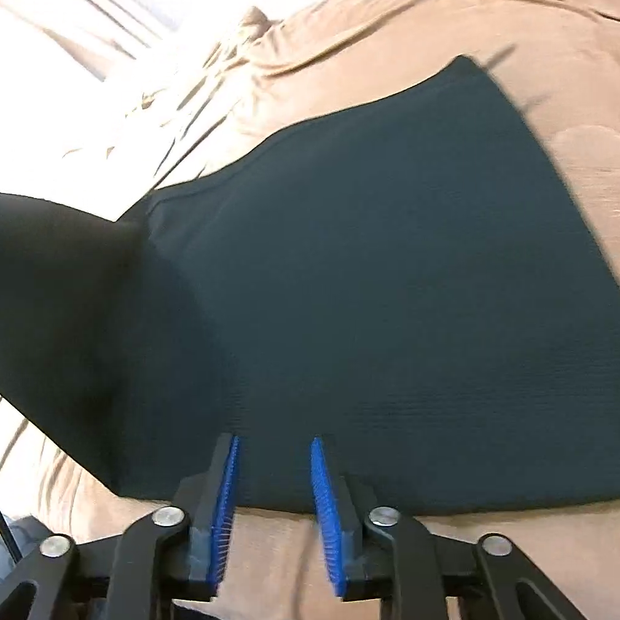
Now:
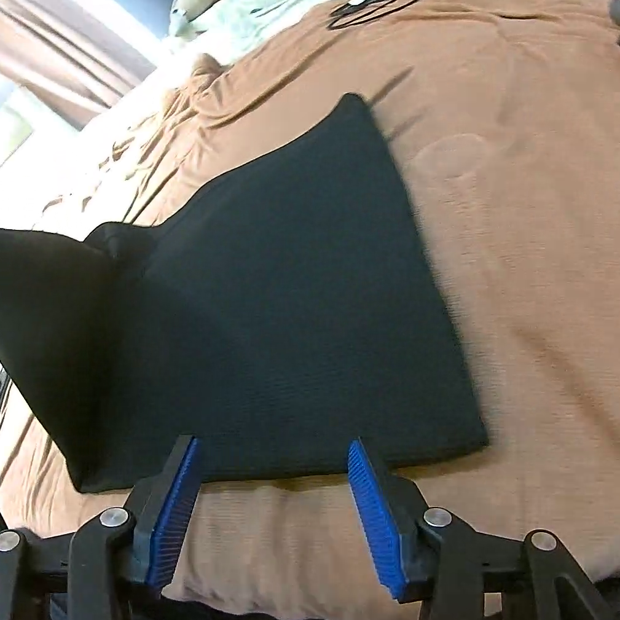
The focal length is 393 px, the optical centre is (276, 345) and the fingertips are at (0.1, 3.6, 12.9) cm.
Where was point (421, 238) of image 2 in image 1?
[586, 234]
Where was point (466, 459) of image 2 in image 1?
out of view
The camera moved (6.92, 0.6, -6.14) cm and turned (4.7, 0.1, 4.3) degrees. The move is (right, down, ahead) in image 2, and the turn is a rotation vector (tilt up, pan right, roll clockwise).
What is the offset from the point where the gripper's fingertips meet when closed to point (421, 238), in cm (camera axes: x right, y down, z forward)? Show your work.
Same point in image 1: (586, 234)
Lens distortion: too large to triangulate
Estimated depth ≈ 21.0 cm
Right of the camera ≈ 8.4 cm
Down from the camera ≈ -6.2 cm
From the fingertips = (right, down, depth) - fingertips = (8.4, -6.2, 21.0) - (0.1, 3.6, 12.9) = (8.3, -9.8, 8.1) cm
Would the fingertips close on that exact spot? no
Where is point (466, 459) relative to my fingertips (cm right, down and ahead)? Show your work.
Same point in image 1: out of view, so can't triangulate
Estimated depth ≈ 14.0 cm
Right of the camera ≈ 7.7 cm
Down from the camera ≈ 4.6 cm
From the fingertips = (right, down, depth) - fingertips = (7.7, 4.6, 14.0) - (0.1, 3.6, 12.9) = (7.6, 1.0, 1.1) cm
Would the fingertips close on that exact spot? no
